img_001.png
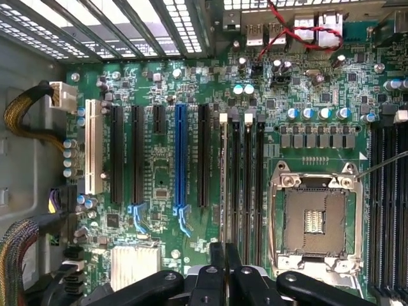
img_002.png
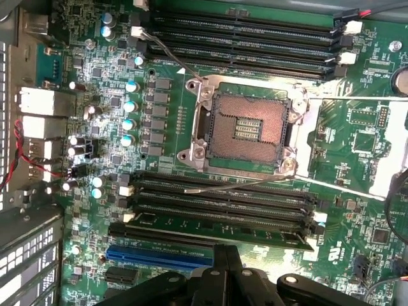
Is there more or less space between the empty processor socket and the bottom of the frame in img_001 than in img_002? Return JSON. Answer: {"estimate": "less"}
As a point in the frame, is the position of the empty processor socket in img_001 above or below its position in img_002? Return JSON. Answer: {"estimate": "below"}
